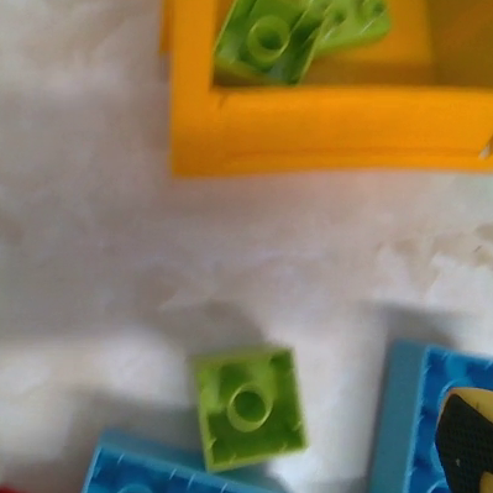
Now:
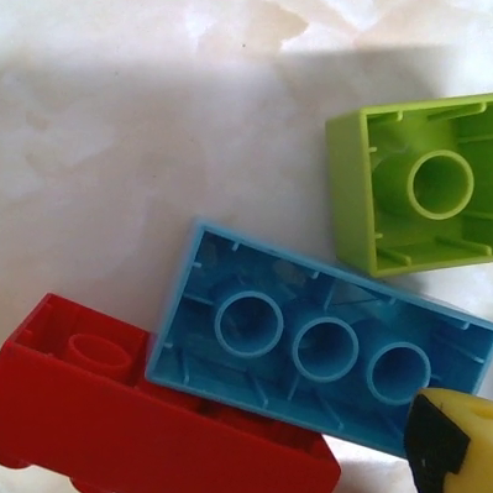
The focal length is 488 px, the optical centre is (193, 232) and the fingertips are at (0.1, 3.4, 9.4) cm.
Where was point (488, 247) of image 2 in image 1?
[281, 446]
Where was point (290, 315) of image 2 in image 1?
out of view
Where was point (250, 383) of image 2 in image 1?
out of view
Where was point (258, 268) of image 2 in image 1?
[137, 472]
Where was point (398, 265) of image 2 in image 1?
[226, 460]
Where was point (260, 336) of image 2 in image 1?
out of view
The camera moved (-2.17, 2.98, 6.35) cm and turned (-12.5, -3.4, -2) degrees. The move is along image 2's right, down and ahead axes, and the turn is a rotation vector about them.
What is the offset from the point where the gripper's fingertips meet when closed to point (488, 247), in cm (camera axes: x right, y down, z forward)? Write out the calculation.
Match in image 1: (281, 446)
Lens distortion: small
With the camera's turn undone = (281, 446) rotated by (12.5, 3.4, 2) degrees = (299, 333)
Disparity in x = 299 − 488 = -189 px
Pixels from centre = 299 − 193 = 106 px
Depth = (focal length × move right − pixels from centre × move ahead) ÷ disparity = (488 × (-2.17) − 106 × 6.35) ÷ (-189) = (-1058.96 − 673.1) ÷ (-189) = -1732.06 ÷ (-189) = 9.2 cm
Right of the camera = (x − centre x) × depth ÷ focal length = (488 − 193) × 9.2 ÷ 488 = 5.6 cm
Down from the camera = (y − centre y) × depth ÷ focal length = (247 − 232) × 9.2 ÷ 488 = 0.3 cm
From the fingertips = (right, down, depth) − fingertips = (5.6, 0.3, 9.2) − (0.1, 3.4, 9.4) = (5.5, -3.1, -0.2) cm
Would the fingertips close on that exact spot? no
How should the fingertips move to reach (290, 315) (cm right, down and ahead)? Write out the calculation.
Match in image 1: out of view, so can't triangulate
Estimated depth ≈ 9.8 cm
Right of the camera = (x − centre x) × depth ÷ focal length = (290 − 193) × 9.8 ÷ 488 = 1.9 cm
Down from the camera = (y − centre y) × depth ÷ focal length = (315 − 232) × 9.8 ÷ 488 = 1.7 cm
From the fingertips = (right, down, depth) − fingertips = (1.9, 1.7, 9.8) − (0.1, 3.4, 9.4) = (1.8, -1.7, 0.4) cm
Would the fingertips close on that exact spot? maybe
